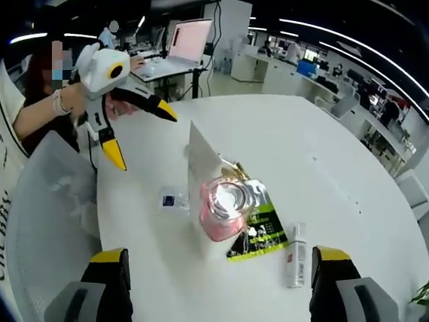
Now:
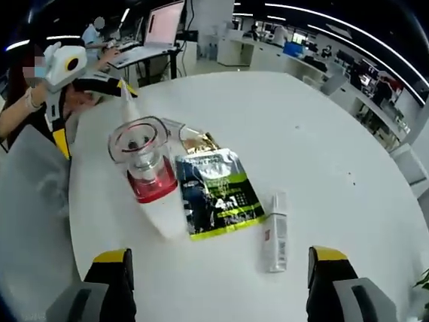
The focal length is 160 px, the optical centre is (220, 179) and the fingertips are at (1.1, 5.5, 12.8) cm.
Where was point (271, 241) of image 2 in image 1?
[293, 263]
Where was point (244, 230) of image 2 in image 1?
[271, 254]
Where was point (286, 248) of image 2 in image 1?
[304, 269]
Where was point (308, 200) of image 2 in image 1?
[323, 228]
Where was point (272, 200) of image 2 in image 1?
[294, 229]
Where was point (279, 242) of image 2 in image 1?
[299, 264]
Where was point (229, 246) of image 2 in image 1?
[259, 267]
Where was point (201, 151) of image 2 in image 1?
[233, 181]
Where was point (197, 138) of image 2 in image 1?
[229, 167]
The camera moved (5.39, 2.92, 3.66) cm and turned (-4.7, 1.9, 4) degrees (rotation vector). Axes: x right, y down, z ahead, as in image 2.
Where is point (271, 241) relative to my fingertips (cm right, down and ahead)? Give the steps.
In image 1: (293, 263)
Lens distortion: too large to triangulate
Depth by eye: about 19.5 cm
Right of the camera: about 6.8 cm
Down from the camera: about 8.3 cm
Offset = (right, down, depth) - fingertips = (6.8, 8.3, 19.5) - (1.1, 5.5, 12.8) = (5.7, 2.8, 6.7) cm
If I closed now, would that point be between the fingertips? no
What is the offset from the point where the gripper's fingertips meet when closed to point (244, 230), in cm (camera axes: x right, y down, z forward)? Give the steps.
In image 1: (271, 254)
Lens distortion: too large to triangulate
Depth by eye: about 22.6 cm
Right of the camera: about 3.6 cm
Down from the camera: about 7.6 cm
Offset = (right, down, depth) - fingertips = (3.6, 7.6, 22.6) - (1.1, 5.5, 12.8) = (2.5, 2.1, 9.8) cm
If I closed now, would that point be between the fingertips? no
